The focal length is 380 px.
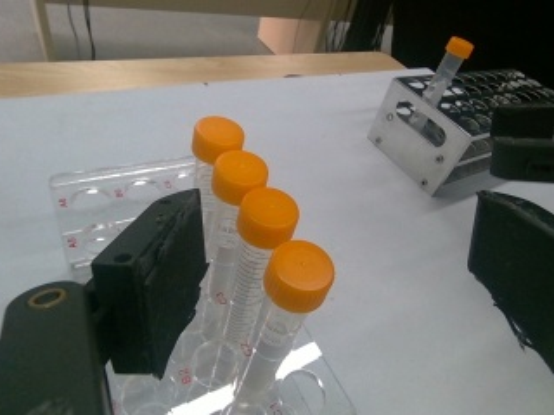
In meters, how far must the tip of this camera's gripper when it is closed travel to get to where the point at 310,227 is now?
0.19

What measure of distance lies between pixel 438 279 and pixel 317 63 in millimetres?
412

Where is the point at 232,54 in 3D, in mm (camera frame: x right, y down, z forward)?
(-239, -841, 2075)

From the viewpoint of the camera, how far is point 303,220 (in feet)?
0.99

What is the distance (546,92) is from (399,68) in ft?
0.84

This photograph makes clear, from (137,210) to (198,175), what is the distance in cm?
4.1

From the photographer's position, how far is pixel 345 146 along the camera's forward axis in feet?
1.29

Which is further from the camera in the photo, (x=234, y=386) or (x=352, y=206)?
(x=352, y=206)

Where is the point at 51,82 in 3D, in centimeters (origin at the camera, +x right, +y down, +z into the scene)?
(-23.2, -12.9, 39.9)

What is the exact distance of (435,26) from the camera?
1252mm

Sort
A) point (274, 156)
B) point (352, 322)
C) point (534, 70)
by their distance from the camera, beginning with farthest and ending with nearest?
point (534, 70) > point (274, 156) > point (352, 322)

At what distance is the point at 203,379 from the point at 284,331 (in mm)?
36

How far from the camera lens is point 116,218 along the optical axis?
7.04 inches

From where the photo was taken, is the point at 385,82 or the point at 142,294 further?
the point at 385,82

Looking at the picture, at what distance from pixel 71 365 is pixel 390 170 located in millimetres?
363

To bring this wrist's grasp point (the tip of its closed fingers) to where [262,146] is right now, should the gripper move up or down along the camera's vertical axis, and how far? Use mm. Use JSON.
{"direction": "up", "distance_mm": 61}

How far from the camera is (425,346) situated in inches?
9.49

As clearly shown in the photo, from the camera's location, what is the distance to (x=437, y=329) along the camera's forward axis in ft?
0.83

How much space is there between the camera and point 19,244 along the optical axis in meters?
0.24

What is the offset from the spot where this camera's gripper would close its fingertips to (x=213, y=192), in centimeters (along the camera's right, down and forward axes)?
(-4.0, -0.8, 3.4)

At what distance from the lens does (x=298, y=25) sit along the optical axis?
1.80m

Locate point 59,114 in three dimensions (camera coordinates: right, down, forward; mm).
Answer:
(-185, -79, 331)

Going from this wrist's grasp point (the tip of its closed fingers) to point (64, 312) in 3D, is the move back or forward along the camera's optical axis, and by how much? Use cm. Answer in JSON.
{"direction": "back", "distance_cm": 4.8}

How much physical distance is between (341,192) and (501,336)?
0.17 m

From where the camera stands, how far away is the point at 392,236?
1.018 feet

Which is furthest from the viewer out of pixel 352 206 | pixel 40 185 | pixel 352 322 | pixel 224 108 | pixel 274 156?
pixel 224 108

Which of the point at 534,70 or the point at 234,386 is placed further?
the point at 534,70
